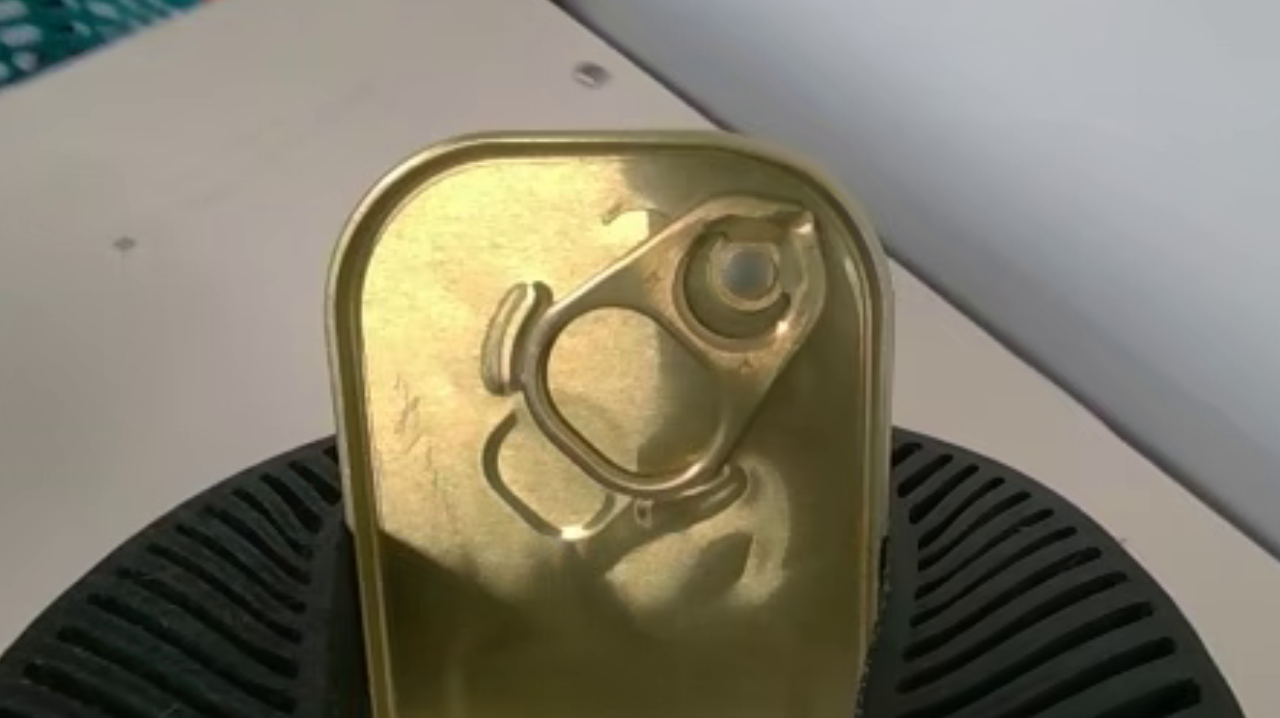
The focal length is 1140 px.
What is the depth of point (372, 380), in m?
0.102
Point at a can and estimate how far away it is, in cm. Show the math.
Pixel: (609, 343)
Edges: (360, 577), (878, 577)
Size in the image = 878 - 360 = 518 px
Actual size ≈ 4.7 cm
Depth = focal length * actual size / size in the image = 1140 * 4.7 / 518 = 10.3 cm
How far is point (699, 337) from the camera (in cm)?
9.9
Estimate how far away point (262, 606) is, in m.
0.093
